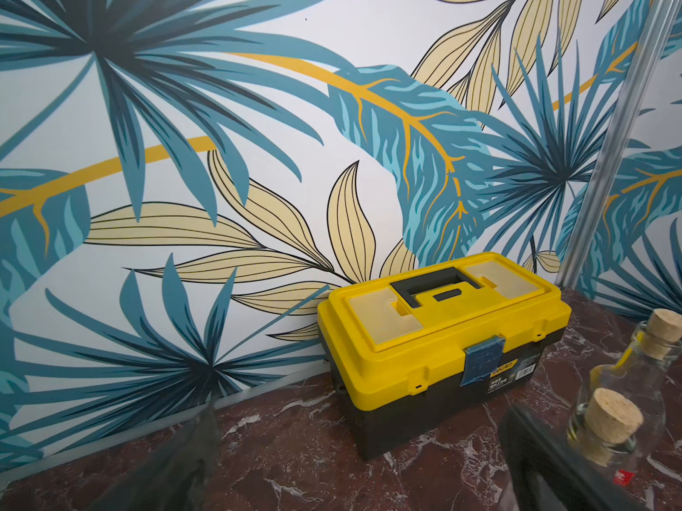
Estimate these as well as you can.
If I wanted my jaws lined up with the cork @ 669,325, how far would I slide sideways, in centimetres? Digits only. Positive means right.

+24.6

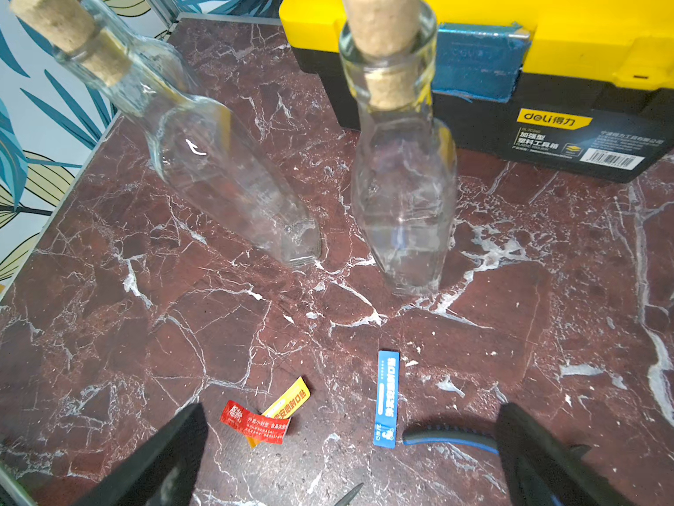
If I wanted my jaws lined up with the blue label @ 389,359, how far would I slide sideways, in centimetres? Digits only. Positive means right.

+4.0

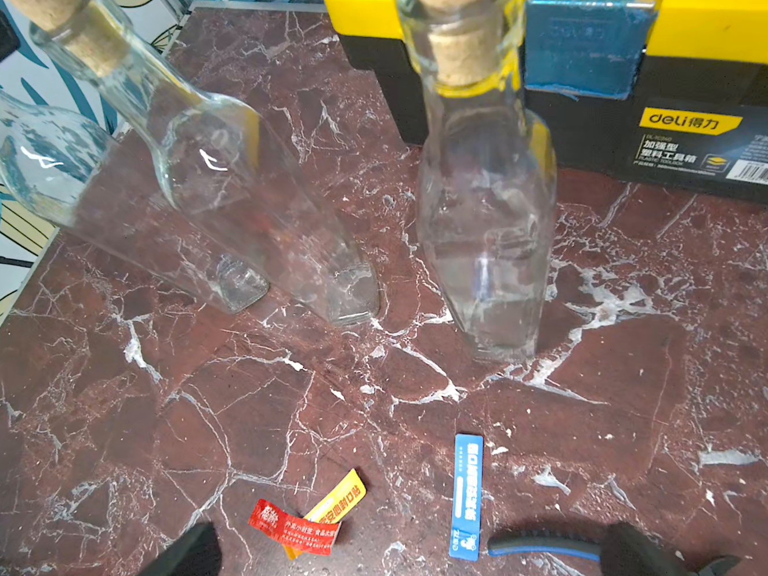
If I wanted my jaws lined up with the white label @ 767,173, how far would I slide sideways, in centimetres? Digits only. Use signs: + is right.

+24.5

